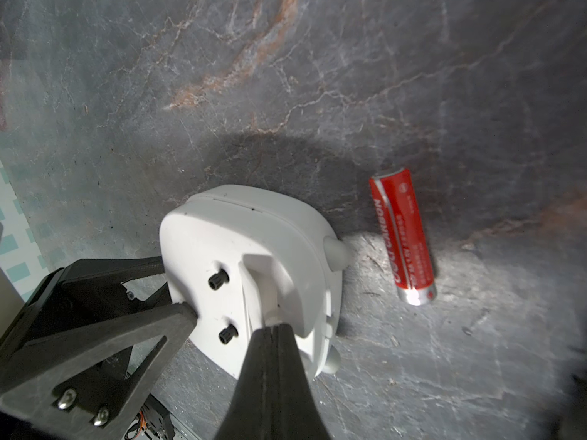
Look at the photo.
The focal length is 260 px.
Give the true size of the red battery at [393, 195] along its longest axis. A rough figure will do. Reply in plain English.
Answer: Approximately 5 cm.
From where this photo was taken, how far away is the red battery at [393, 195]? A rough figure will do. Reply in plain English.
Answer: Roughly 9 cm from the viewpoint.
